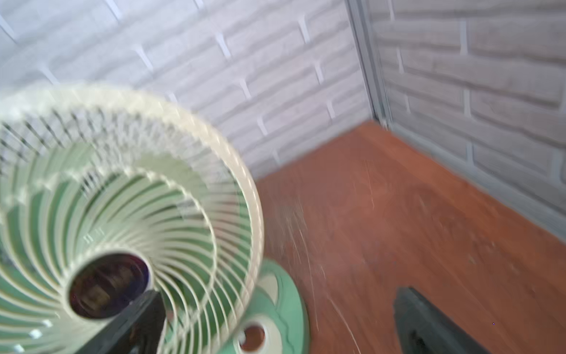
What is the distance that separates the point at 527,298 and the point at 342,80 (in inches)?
19.61

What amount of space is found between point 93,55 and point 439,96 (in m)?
0.652

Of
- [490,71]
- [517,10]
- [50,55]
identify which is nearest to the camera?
[517,10]

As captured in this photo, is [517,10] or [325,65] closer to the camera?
[517,10]

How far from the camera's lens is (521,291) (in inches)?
9.97

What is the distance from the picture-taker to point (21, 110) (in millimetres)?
142

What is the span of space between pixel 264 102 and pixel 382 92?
29.0 centimetres

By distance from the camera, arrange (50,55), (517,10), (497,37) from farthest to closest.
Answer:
(50,55) > (497,37) > (517,10)

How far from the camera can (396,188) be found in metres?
0.413

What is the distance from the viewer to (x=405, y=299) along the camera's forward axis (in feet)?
0.297

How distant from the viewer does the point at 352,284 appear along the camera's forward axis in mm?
330

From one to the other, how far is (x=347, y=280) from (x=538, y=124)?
29.8 centimetres

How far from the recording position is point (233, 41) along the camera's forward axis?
505 millimetres

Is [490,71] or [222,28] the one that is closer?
[490,71]

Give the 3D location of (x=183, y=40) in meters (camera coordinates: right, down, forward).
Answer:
(-0.203, -0.259, 0.483)

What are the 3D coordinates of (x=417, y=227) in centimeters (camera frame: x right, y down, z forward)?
(19.0, 6.5, 34.9)

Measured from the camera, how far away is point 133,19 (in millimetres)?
450

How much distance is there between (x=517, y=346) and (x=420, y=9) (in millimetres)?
420

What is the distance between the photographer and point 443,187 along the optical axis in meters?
0.376

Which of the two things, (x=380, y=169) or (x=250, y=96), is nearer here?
(x=380, y=169)

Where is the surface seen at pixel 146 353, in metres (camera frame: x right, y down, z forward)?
(-0.047, 0.057, 0.087)

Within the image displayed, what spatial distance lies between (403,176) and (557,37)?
236mm

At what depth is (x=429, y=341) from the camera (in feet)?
0.254
